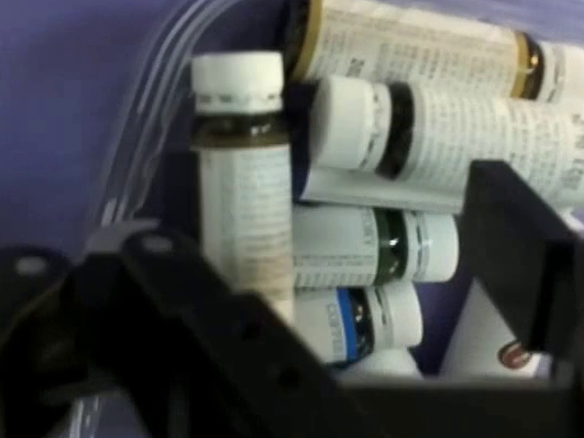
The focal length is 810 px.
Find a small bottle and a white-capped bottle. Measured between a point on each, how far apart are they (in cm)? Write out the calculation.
Small bottle: at (355, 36), depth ≈ 20.0 cm
White-capped bottle: at (365, 245), depth ≈ 21.4 cm
Difference across the image ≈ 5.4 cm
Depth difference = 21.4 − 20.0 = 1.4 cm
Total distance = √(difference across the image² + depth difference²) = √(5.4² + 1.4²) = 5.6 cm
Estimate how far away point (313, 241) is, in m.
0.212
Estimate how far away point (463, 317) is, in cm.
23.7
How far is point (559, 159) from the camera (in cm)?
18.7
